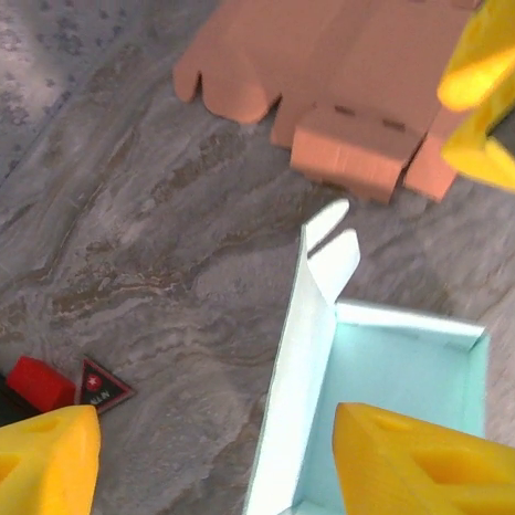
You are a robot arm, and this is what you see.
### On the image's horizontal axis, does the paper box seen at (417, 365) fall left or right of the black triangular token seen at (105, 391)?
Right.

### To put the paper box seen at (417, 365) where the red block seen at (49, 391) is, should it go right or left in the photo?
Left.

